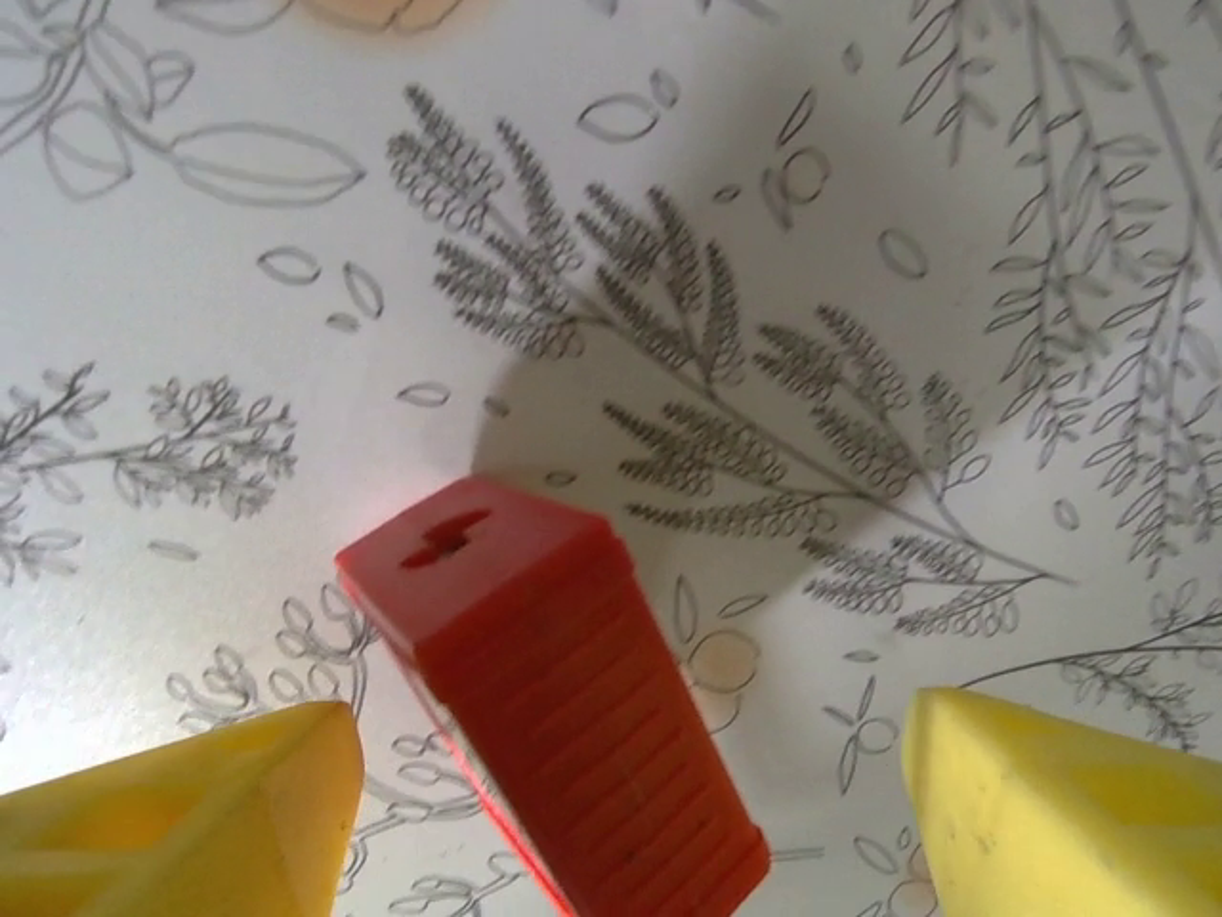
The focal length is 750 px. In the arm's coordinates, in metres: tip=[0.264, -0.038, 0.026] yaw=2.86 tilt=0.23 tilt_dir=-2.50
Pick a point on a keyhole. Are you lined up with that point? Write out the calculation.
Keyhole: at (447, 535)
Where the gripper would land: (631, 732)
Error right in the image ≈ -0.021 m
Error up in the image ≈ 0.027 m
Image right, in the arm's axes = (cos(yaw), sin(yaw)) = (cos(2.86), sin(2.86)) = (-0.961, 0.278)
Image up, in the arm's axes = (-sin(yaw), cos(yaw)) = (-0.278, -0.961)
Move = error right · image right + error up · image up = -0.021 · (-0.961, 0.278) + 0.027 · (-0.278, -0.961) = (0.013, -0.032) m
Goal = tip + move = (0.264, -0.038) + (0.013, -0.032) = (0.277, -0.070) m
Distance to move = √(0.013² + (-0.032)²) = 0.035 m
Lined up (within 0.02 m)? 0.035 ≥ 0.02, so no
